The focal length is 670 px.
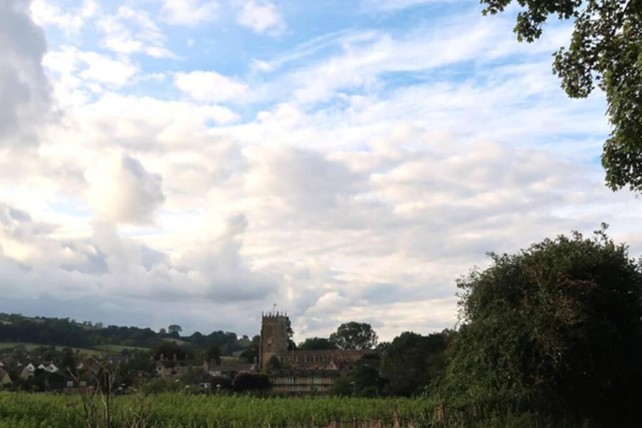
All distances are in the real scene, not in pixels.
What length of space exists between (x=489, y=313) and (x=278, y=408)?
23.8 ft

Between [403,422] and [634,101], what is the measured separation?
23.3ft

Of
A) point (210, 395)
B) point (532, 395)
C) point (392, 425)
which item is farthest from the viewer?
point (210, 395)

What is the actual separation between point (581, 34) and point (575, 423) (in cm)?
946

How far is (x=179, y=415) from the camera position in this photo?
1922 cm

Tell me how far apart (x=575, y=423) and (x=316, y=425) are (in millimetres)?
7523

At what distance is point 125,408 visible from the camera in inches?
605

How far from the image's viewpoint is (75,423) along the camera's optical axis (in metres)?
17.9

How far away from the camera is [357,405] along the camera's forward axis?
72.4 feet

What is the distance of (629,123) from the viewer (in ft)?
36.2

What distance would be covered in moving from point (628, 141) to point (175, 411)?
48.1 ft

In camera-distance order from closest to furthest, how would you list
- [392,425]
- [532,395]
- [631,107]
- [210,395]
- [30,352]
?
[631,107] → [392,425] → [532,395] → [210,395] → [30,352]

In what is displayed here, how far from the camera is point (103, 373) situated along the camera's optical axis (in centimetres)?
444

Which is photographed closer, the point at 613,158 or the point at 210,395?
the point at 613,158

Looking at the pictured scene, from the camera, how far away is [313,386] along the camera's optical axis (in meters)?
70.6

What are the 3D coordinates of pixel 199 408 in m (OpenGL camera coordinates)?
(-3.81, -6.10, -21.03)

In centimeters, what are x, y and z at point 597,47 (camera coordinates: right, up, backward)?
(493, 297, -1194)

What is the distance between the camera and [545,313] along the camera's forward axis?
17.6 metres

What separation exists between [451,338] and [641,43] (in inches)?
491

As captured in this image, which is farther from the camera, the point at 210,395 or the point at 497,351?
the point at 210,395

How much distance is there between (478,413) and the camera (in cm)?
1573

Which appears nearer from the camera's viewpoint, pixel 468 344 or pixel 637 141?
pixel 637 141

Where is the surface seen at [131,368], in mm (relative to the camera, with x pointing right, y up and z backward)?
(-6214, -5054, -21969)
